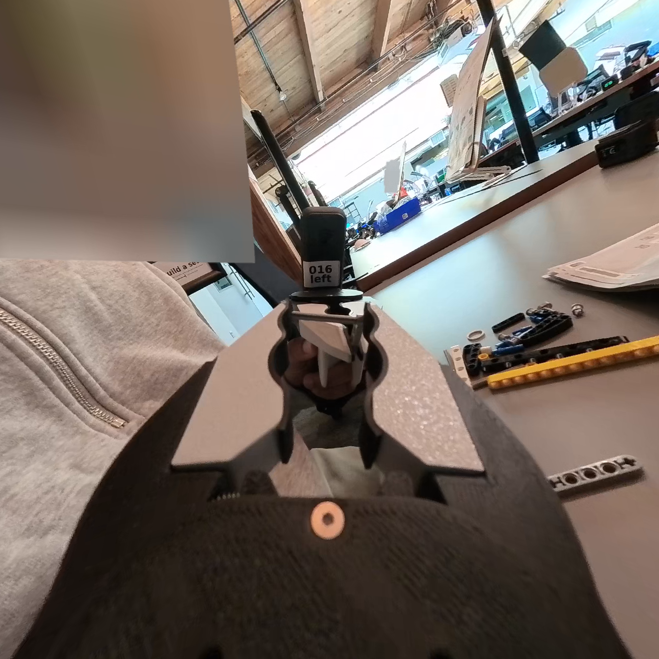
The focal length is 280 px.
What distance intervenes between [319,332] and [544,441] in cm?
14.3

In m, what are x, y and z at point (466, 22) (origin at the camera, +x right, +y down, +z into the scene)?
(2.162, -4.859, 4.371)

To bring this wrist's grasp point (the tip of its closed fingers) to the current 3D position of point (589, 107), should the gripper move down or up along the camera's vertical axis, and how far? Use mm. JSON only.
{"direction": "up", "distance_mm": 1503}

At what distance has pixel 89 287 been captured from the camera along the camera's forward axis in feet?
0.660

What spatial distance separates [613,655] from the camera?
0.039m

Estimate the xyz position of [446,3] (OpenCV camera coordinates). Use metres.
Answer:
(1.851, -5.147, 4.367)

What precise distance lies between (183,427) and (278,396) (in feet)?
0.082

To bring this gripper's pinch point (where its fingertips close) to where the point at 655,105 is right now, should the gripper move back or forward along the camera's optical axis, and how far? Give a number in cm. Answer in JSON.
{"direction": "forward", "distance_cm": 32.8}

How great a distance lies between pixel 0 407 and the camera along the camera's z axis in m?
0.130

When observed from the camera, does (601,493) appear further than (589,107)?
No

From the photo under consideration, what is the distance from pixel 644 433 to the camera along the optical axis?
0.434 feet

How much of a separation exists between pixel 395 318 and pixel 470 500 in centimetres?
40.3

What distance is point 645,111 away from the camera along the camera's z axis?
0.493 meters

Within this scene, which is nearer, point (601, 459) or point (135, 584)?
point (135, 584)

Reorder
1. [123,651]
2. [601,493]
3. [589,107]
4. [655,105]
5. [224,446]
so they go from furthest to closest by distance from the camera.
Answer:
1. [589,107]
2. [655,105]
3. [601,493]
4. [224,446]
5. [123,651]

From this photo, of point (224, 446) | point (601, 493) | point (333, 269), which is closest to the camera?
point (224, 446)

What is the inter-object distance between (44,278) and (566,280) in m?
0.421

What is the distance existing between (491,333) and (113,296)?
1.088 feet

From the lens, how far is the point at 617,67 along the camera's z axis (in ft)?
12.003

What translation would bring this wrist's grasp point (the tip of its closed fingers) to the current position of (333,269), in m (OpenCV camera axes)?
(0.004, -0.049, 0.138)

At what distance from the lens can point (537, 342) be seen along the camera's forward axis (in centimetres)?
22.2

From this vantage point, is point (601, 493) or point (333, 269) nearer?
point (601, 493)

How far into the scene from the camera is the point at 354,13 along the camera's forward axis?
379.9 centimetres

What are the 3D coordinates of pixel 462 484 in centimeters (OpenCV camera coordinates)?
(2.9, 3.3, 6.0)

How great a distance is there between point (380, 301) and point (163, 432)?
534mm

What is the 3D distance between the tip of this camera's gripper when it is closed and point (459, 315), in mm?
243

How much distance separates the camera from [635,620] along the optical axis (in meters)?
0.089
